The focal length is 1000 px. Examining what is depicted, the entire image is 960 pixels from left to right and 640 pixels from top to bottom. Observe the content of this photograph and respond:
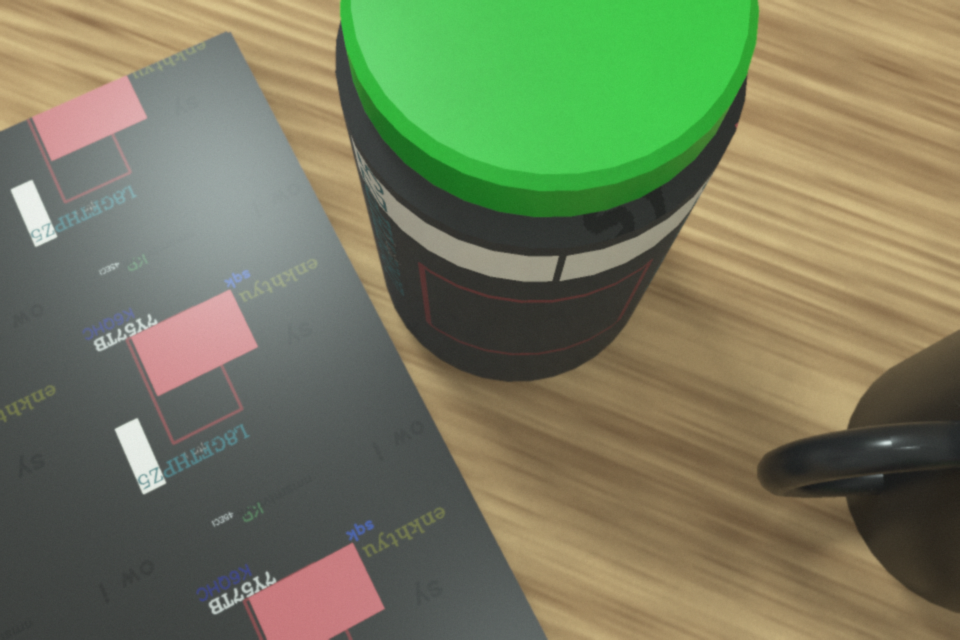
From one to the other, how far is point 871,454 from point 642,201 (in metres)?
0.076

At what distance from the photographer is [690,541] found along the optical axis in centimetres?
27.3

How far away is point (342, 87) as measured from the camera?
0.181 meters

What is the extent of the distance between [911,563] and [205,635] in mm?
181

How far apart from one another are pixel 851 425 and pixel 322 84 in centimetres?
18.6

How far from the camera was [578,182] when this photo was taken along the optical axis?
15.7 cm

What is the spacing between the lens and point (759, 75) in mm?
312

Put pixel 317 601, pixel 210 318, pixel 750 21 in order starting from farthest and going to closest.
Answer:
pixel 210 318 > pixel 317 601 > pixel 750 21

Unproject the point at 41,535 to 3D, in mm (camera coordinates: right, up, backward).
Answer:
(-114, -56, -260)

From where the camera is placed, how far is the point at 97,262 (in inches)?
11.06

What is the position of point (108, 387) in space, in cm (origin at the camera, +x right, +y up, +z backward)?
(-10.1, -1.8, -27.1)

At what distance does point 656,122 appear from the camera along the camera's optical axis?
0.159 metres

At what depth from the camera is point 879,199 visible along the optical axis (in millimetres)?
301

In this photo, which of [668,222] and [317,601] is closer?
[668,222]

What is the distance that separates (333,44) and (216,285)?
88 mm

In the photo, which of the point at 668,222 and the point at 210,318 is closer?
the point at 668,222

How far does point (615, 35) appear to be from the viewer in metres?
0.163

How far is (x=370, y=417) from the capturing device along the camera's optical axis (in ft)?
0.885

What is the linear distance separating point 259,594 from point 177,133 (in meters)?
0.134

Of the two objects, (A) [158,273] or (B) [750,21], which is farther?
(A) [158,273]

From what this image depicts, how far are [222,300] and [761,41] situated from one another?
0.185 metres

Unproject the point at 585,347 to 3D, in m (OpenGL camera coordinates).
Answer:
(0.027, -0.007, -0.257)

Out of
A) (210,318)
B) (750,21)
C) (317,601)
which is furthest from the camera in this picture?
(210,318)
